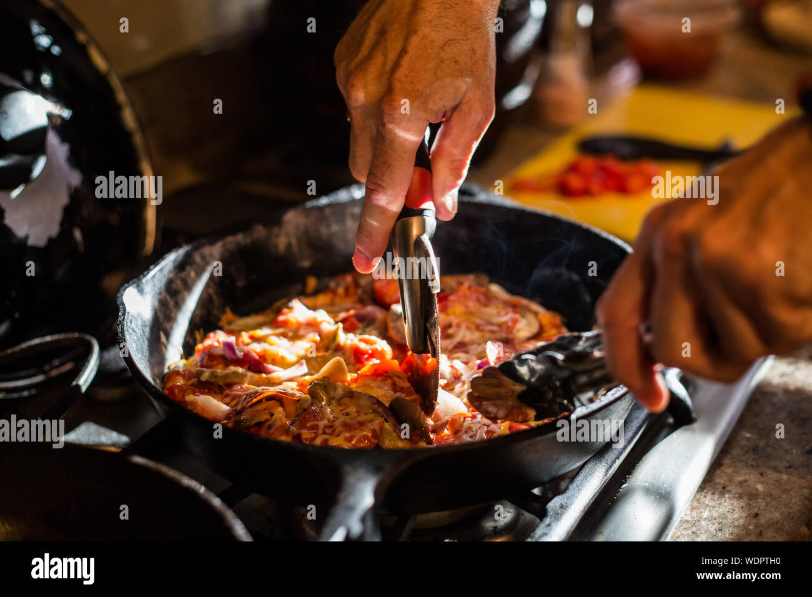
est. length of the homemade pizza at (359, 365):
24.4 cm.
depth to the homemade pizza at (359, 365):
70.3 cm.
